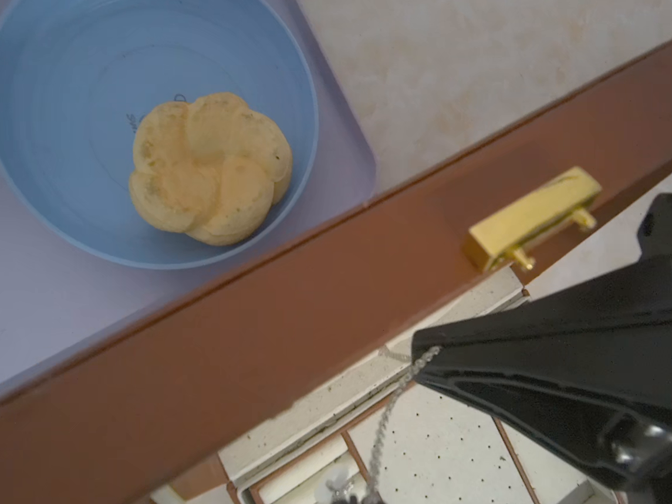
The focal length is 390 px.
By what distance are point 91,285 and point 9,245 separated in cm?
5.2

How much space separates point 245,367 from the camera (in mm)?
79

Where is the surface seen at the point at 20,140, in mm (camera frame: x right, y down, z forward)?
(-190, -62, 250)

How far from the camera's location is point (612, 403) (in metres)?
0.10

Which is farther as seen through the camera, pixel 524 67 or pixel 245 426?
pixel 524 67

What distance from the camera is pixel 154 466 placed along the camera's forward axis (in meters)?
0.07

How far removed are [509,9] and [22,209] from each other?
41.6 cm

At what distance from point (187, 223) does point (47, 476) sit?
183mm

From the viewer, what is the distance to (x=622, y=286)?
10.8cm

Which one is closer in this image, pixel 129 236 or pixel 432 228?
pixel 432 228

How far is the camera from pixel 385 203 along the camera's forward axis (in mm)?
94

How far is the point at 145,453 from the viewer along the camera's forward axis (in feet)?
0.23

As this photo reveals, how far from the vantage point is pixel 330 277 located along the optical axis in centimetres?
8.7

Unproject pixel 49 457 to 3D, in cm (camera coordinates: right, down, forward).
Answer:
(-5.2, 3.5, 7.0)

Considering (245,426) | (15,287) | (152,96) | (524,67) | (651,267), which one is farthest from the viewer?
(524,67)

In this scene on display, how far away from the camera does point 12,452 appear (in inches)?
2.75

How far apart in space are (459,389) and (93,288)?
0.24 metres

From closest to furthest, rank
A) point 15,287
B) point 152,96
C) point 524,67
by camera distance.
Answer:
1. point 15,287
2. point 152,96
3. point 524,67

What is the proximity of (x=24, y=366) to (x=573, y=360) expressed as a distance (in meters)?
0.29

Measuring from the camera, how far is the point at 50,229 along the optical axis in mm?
235

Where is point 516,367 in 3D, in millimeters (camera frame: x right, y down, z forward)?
(51, 31, 107)

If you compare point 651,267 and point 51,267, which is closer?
point 651,267
